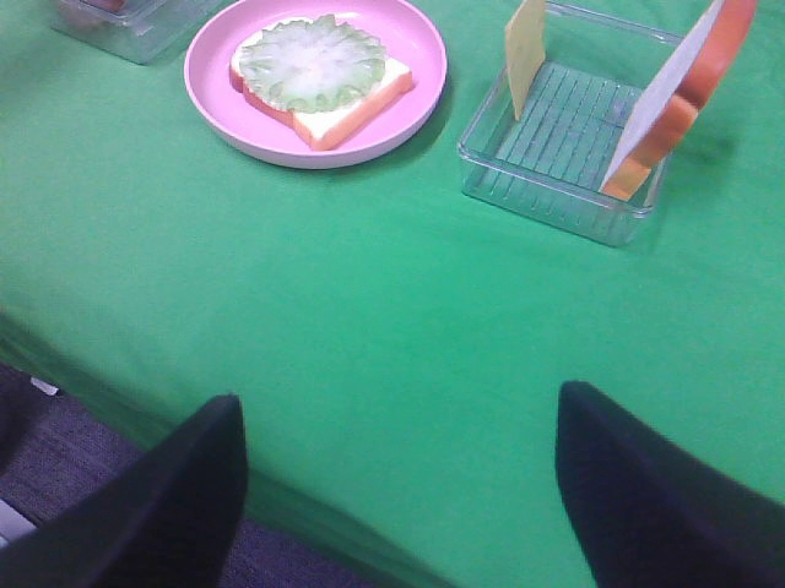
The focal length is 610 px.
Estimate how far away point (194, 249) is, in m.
0.422
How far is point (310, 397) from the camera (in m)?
0.363
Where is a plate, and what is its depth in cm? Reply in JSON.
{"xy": [410, 37], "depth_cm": 52.9}
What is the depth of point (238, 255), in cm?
41.9
